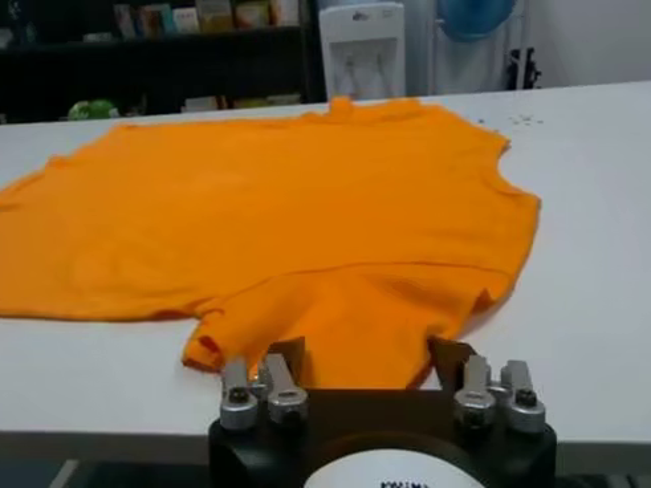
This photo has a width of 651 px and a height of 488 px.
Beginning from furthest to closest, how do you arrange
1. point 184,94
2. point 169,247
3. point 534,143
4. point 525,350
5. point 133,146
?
point 184,94, point 133,146, point 534,143, point 169,247, point 525,350

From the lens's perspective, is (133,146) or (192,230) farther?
(133,146)

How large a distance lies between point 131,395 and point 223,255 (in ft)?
0.41

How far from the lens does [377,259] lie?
0.961ft

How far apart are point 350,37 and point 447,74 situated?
59.6cm

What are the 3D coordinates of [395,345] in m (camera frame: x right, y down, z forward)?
(0.037, 0.053, 0.224)

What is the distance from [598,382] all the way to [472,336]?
0.06 m

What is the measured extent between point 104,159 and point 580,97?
2.111 feet

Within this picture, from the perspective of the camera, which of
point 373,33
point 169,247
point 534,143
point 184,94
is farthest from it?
point 184,94

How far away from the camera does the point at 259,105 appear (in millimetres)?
1944

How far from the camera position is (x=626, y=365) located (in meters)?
0.20

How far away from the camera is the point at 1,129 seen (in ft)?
2.56

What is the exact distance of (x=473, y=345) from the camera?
22.2 cm

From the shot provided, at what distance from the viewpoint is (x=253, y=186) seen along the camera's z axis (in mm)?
429

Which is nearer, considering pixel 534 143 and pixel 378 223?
pixel 378 223

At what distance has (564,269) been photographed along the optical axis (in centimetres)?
26.7

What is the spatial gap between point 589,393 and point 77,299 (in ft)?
1.01

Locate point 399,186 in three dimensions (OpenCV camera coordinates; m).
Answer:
(0.067, -0.052, 0.390)

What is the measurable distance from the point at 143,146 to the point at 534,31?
1.83 metres

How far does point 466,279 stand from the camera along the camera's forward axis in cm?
25.5

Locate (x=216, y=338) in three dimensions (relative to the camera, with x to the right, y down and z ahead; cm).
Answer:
(-5.6, 4.9, 22.8)

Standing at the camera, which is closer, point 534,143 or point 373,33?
point 534,143

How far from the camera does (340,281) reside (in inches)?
10.58
